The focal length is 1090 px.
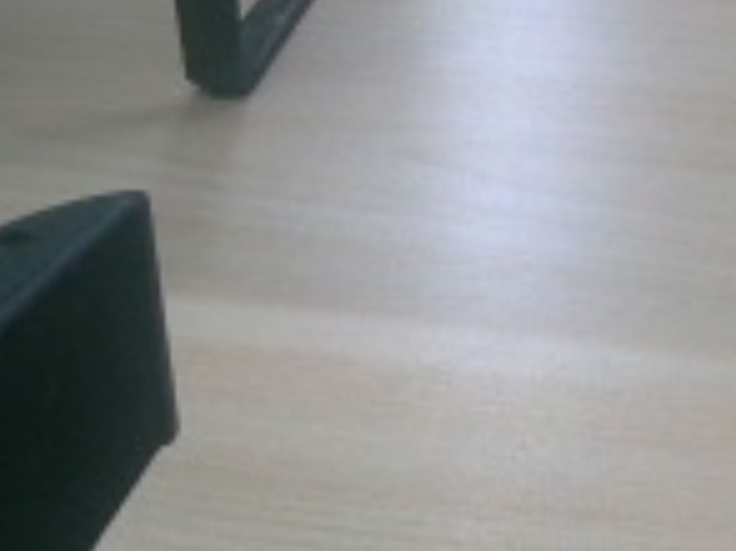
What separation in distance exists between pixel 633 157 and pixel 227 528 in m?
0.138

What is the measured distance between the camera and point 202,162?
0.266 metres

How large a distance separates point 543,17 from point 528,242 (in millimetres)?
122

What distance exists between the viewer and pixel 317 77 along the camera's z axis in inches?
11.78

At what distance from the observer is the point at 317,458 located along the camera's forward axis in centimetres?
18.7

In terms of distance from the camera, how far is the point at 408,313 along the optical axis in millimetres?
217

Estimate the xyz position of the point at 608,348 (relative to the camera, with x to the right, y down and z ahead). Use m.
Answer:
(0.045, 0.014, 0.206)

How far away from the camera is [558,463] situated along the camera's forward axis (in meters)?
0.183

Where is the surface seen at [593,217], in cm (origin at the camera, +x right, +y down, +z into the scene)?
(5.0, -1.3, 24.2)

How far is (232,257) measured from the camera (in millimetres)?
234

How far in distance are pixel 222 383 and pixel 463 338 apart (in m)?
0.044

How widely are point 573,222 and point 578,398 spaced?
0.057m

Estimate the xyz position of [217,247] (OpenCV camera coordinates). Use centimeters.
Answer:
(-3.0, -0.6, 23.7)

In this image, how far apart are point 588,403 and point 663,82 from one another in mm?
134

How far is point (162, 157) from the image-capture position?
267 mm

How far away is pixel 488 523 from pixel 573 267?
0.070m

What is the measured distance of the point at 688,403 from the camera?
193 mm

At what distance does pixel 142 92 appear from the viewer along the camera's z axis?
0.962ft
